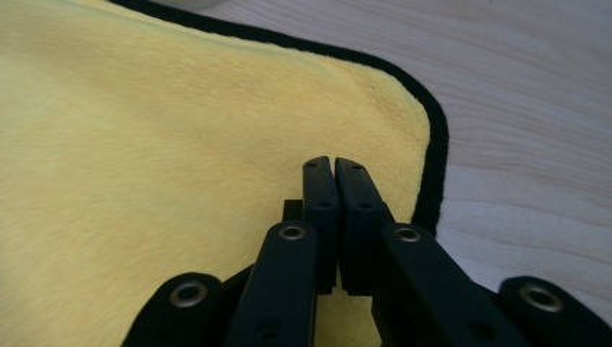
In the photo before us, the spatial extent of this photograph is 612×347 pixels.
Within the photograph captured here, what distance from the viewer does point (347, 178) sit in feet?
0.299

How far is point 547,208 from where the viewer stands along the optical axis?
0.129 meters

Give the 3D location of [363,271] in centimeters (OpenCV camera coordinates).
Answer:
(1.4, 2.5, 7.9)

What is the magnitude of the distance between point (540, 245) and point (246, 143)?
4.86 inches

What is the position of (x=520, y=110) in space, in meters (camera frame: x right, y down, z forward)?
(0.106, -0.031, 0.153)

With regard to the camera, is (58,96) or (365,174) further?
(58,96)

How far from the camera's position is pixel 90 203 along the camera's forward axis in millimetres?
114

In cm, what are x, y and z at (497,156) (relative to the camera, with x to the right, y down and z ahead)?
(8.5, -0.7, 13.9)

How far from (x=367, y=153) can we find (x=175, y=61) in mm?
100

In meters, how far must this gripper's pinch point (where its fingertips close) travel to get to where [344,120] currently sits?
0.042

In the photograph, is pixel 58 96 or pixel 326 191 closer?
pixel 326 191

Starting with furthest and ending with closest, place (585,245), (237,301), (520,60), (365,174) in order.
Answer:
(520,60) → (585,245) → (365,174) → (237,301)

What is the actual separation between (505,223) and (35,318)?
0.550 feet

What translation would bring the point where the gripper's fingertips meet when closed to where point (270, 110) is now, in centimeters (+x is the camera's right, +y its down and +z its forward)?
(-2.4, -3.4, 2.8)

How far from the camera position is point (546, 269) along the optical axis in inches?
4.60

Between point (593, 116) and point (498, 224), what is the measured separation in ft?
0.293

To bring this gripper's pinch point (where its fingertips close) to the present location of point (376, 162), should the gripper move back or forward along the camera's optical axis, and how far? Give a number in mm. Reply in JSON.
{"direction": "forward", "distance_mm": 20}

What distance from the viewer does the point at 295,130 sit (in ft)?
0.447

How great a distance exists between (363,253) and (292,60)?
4.36 inches

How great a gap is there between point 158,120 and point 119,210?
41 mm

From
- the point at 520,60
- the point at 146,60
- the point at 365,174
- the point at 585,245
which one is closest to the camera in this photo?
the point at 365,174

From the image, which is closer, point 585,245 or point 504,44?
point 585,245

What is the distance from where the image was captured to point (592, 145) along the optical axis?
0.482ft

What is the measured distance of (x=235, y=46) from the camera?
6.16 inches

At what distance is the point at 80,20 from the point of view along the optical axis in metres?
0.152

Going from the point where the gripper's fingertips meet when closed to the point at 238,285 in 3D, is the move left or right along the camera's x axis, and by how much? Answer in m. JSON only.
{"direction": "left", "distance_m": 0.023}

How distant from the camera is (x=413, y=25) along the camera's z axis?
0.177m
